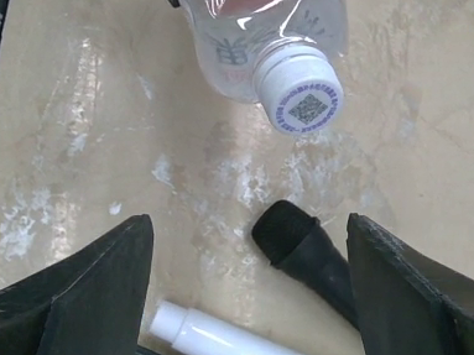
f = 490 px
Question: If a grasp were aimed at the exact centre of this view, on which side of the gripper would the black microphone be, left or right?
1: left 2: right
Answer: 2

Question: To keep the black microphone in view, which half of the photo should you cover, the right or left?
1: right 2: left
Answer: 2

